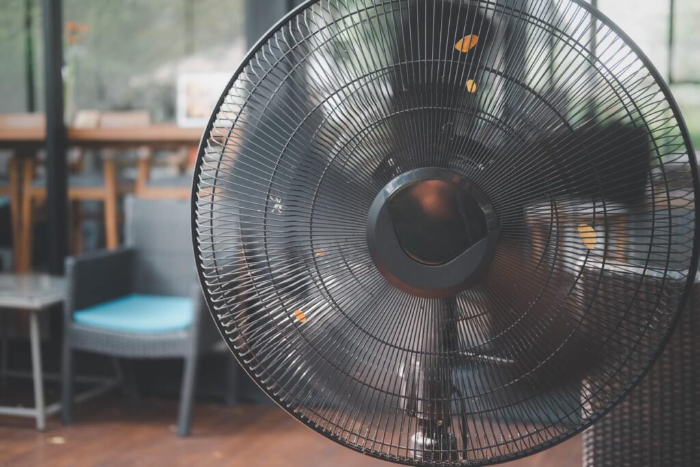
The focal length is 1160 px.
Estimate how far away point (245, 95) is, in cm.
258.3
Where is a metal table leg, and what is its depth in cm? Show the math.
Position in the image: (36, 370)
Edge pixels: (32, 310), (40, 431)
Apparent size = √((40 − 32)² + (431 − 310)²) = 121 px
True size ≈ 46.3 cm
Depth = focal length × true size ÷ apparent size = 1160 × 46.3 ÷ 121 = 443.9 cm
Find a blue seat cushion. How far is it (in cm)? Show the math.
Position in the image: (139, 314)
Edge pixels: (73, 316), (193, 312)
Apparent size = √((193 − 73)² + (316 − 312)²) = 120 px
True size ≈ 46.8 cm
Depth = focal length × true size ÷ apparent size = 1160 × 46.8 ÷ 120 = 452.4 cm
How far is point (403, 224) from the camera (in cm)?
253.0
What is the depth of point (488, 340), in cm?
255.9
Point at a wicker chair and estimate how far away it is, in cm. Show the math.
Position in the image: (140, 299)
Edge pixels: (70, 421), (158, 201)
Apparent size = √((158 − 70)² + (421 − 201)²) = 237 px
True size ≈ 94.4 cm
Depth = focal length × true size ÷ apparent size = 1160 × 94.4 ÷ 237 = 462.0 cm
